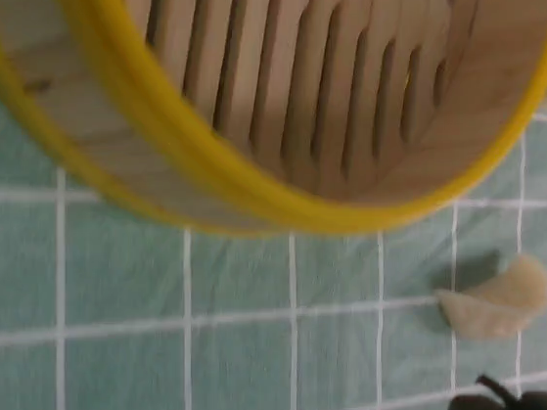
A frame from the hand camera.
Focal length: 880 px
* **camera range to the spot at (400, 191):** 312 mm
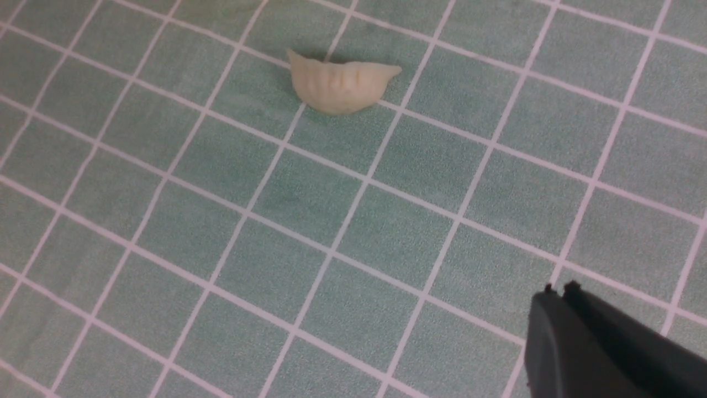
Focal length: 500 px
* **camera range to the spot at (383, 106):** 248 mm
